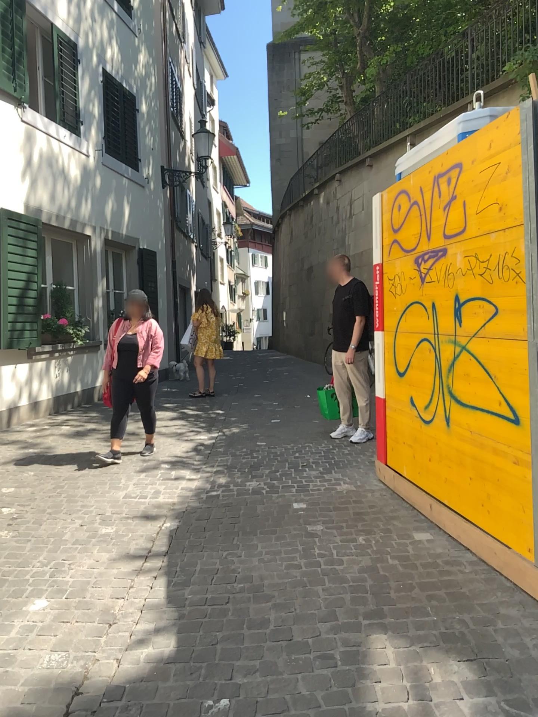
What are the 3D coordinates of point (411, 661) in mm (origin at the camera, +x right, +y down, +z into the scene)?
(531, 1140, 2250)

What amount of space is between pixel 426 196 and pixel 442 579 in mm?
2144

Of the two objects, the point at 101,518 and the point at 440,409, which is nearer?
the point at 440,409

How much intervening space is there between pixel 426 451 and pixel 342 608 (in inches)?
54.6

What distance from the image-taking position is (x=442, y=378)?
3486mm

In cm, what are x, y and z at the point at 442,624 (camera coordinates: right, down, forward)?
(72, 111, 249)

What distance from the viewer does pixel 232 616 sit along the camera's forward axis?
265 centimetres

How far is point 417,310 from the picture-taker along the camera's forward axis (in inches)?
150

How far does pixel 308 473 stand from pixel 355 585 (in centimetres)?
198

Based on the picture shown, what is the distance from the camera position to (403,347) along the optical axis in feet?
13.4

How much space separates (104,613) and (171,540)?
87cm

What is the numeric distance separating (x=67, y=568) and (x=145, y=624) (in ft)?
2.48

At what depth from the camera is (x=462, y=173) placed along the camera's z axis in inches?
122

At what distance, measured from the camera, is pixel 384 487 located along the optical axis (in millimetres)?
4359

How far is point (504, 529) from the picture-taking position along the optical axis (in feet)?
9.57

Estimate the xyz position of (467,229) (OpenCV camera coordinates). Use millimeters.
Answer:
(1002, -642, 3047)

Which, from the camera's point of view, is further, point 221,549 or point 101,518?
point 101,518

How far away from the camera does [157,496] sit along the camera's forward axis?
4.42 metres

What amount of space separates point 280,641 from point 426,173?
2641 mm

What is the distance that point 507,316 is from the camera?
2.77 metres
